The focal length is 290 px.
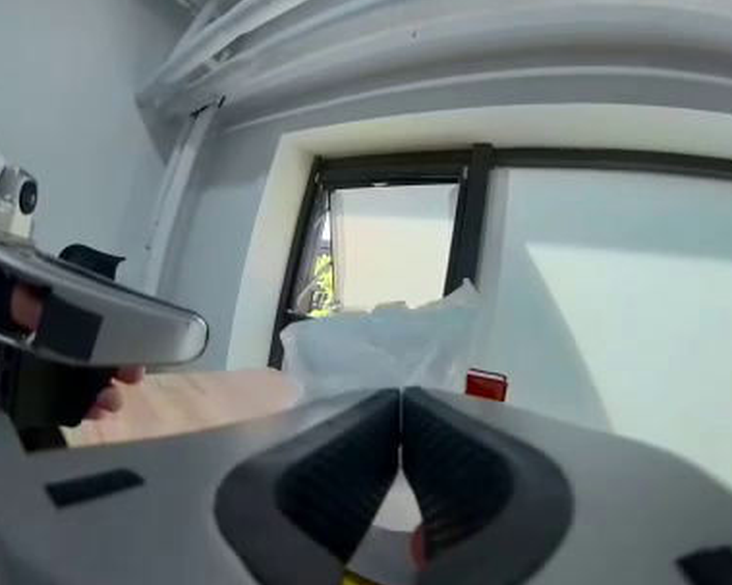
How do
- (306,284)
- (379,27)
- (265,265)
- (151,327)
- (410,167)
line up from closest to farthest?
(151,327)
(379,27)
(410,167)
(265,265)
(306,284)

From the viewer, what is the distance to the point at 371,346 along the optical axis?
0.130 m

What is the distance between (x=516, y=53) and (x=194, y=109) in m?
1.747

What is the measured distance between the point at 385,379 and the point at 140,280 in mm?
2006

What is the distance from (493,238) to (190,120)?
1.876m

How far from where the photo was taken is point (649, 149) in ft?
2.223

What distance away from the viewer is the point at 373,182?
1316 mm

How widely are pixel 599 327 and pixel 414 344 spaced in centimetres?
107.0

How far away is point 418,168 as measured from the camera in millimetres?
1187

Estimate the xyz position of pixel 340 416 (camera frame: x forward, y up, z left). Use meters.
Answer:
(0.093, -0.040, 0.008)

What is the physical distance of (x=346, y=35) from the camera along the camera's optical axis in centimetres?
77.5

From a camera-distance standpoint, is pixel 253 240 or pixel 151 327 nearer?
pixel 151 327

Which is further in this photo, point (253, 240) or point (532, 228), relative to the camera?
point (253, 240)

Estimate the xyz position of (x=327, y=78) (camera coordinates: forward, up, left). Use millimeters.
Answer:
(1136, 989, 205)

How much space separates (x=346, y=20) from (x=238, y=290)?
1.177 meters

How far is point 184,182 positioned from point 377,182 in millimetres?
1137

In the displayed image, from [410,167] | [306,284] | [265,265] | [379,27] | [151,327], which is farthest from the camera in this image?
[306,284]

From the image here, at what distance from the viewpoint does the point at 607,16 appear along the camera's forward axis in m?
0.432

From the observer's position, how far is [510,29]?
62.7 cm

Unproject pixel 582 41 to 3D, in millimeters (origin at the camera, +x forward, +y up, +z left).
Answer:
(561, 782, -683)

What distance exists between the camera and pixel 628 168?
29.87 inches

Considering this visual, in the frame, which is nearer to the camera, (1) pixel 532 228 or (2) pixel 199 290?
(1) pixel 532 228

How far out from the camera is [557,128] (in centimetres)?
76.2
